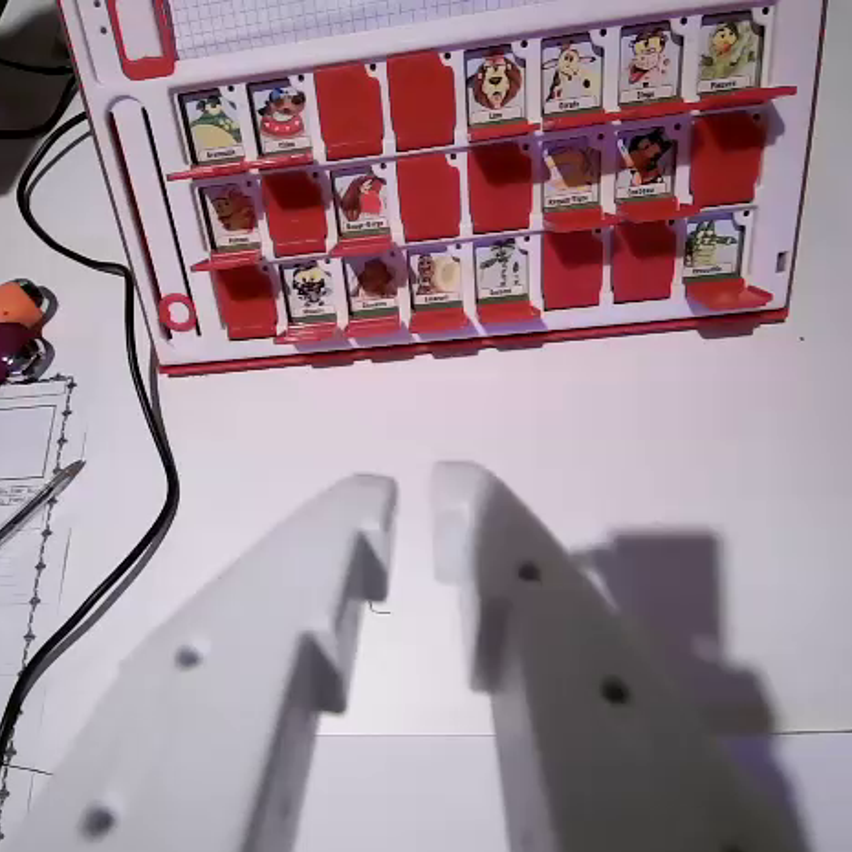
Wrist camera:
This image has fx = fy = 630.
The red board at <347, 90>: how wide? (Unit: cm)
2.7 cm
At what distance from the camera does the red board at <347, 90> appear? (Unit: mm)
269 mm
